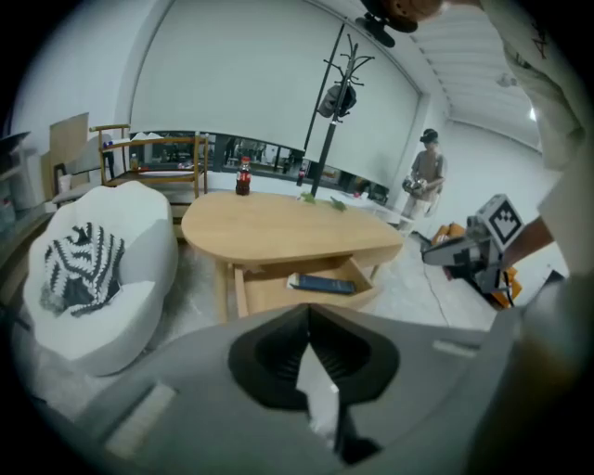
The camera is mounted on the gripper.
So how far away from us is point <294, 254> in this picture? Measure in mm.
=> 308 mm
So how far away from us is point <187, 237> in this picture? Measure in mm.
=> 255 mm
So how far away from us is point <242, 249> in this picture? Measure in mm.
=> 277 mm
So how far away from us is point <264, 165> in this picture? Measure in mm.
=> 1505 mm
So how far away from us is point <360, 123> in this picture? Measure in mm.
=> 1412 mm
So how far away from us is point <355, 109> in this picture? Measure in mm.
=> 1280 mm
